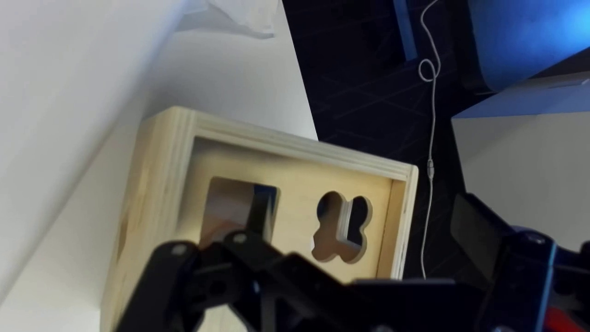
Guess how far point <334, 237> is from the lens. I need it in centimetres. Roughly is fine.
about 23cm
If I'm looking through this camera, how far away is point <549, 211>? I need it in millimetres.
about 1239mm
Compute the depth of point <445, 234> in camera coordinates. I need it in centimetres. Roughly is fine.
about 160cm
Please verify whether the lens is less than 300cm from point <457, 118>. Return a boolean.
true
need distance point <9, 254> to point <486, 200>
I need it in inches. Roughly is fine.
about 64in
